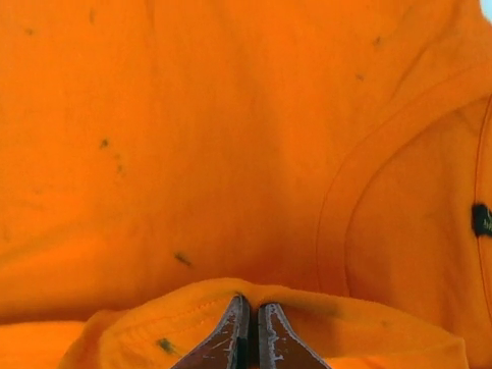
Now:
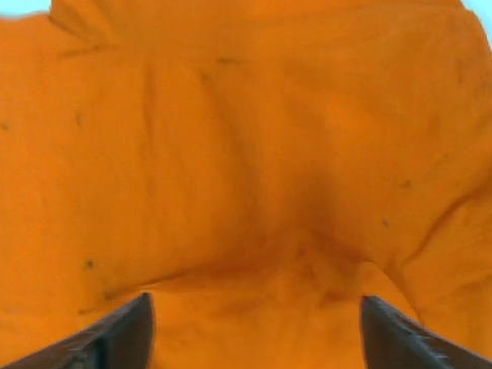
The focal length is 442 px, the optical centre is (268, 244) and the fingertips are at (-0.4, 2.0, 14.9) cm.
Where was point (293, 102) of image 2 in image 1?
out of view
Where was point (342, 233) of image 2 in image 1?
[322, 90]
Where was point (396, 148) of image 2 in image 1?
[365, 8]
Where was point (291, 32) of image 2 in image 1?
out of view
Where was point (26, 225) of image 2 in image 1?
[51, 115]
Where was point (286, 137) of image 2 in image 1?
[268, 11]
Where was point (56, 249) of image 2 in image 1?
[76, 132]
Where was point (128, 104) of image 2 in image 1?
[133, 0]
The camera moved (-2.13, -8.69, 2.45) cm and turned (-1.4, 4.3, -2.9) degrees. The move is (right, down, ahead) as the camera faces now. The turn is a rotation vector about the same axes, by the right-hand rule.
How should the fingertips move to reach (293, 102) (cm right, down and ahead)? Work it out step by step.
In image 1: out of view, so can't triangulate
Depth ~ 22.4 cm
Right of the camera = (x - centre x) * depth / focal length = (293 - 268) * 22.4 / 442 = 1.3 cm
Down from the camera = (y - centre y) * depth / focal length = (102 - 244) * 22.4 / 442 = -7.2 cm
From the fingertips = (right, down, depth) - fingertips = (1.3, -7.2, 22.4) - (-0.4, 2.0, 14.9) = (1.7, -9.2, 7.5) cm
Between the fingers? no
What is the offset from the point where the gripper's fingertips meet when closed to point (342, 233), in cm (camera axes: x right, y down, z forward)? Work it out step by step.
In image 1: (322, 90)
Lens distortion: small
Corrected for the turn = (322, 90) rotated by (1.4, -4.3, 2.9) degrees = (297, 81)
Shift in y = 81 - 233 = -152 px
Pixels from centre = 81 - 244 = -163 px
Depth = (focal length * move down - pixels from centre * move ahead) / shift = (442 * (-8.69) - (-163) * 2.45) / (-152) = (-3840.98 - (-399.35)) / (-152) = -3441.63 / (-152) = 22.6 cm
Right of the camera = (x - centre x) * depth / focal length = (342 - 268) * 22.6 / 442 = 3.8 cm
Down from the camera = (y - centre y) * depth / focal length = (233 - 244) * 22.6 / 442 = -0.6 cm
From the fingertips = (right, down, depth) - fingertips = (3.8, -0.6, 22.6) - (-0.4, 2.0, 14.9) = (4.2, -2.6, 7.7) cm
Between the fingers? no
